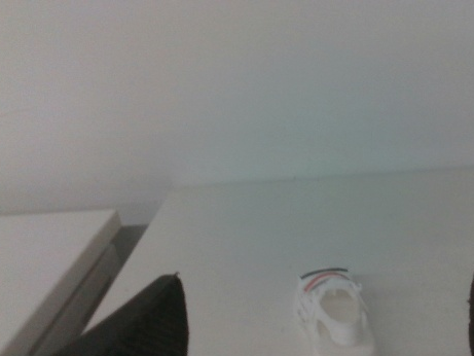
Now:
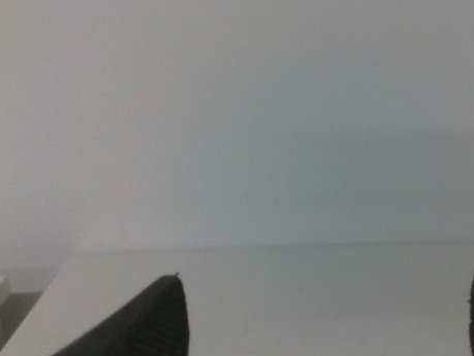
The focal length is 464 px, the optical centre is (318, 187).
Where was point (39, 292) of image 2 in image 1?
[146, 224]
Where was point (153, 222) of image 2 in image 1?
[243, 155]
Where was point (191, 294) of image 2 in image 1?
[285, 222]
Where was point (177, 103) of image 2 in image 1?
[257, 29]
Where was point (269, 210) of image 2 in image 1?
[357, 137]
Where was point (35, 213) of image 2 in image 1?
[136, 150]
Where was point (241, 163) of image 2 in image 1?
[325, 89]
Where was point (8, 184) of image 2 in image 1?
[109, 124]
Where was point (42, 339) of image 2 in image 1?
[153, 264]
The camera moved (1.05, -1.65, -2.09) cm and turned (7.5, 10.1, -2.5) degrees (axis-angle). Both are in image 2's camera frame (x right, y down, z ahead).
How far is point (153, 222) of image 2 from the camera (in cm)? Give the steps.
In image 1: (243, 155)
Lens distortion: small
Without the rotation = (243, 155) rotated by (-7.5, -10.1, 2.5) degrees = (156, 211)
Shift in y = 211 - 222 = -11 px
Pixels from centre = 211 - 187 = 24 px
Depth = (focal length · move down - pixels from centre · move ahead) / shift = (464 · (-1.65) - 24 · (-2.09)) / (-11) = (-765.6 - (-50.16)) / (-11) = -715.44 / (-11) = 65.0 cm
